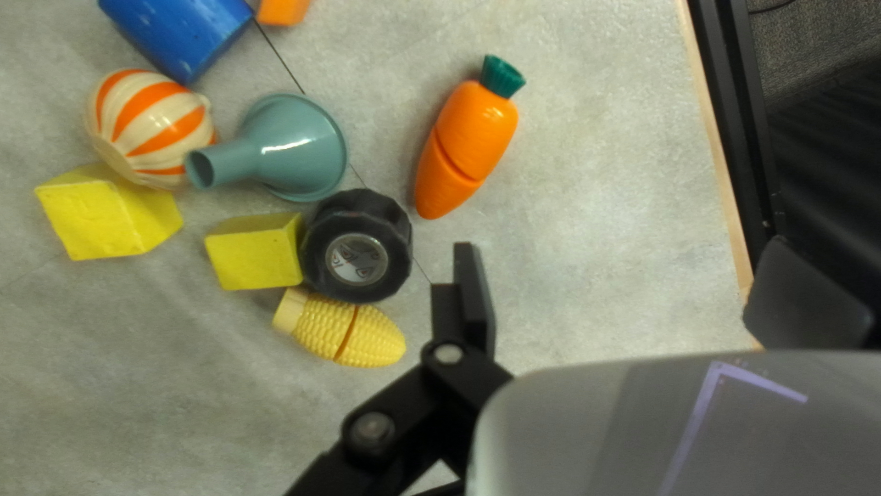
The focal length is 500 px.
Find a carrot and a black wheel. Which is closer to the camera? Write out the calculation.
Carrot: pixel (470, 138), depth ≈ 21.4 cm
Black wheel: pixel (355, 246), depth ≈ 24.4 cm
Depths: 21.4 < 24.4
Answer: carrot
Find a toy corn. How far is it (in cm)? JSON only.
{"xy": [341, 329], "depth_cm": 26.7}
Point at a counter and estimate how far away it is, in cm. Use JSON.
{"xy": [588, 183], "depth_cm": 26.1}
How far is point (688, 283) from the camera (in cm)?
29.7
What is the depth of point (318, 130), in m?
0.23
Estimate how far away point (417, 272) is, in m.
0.29
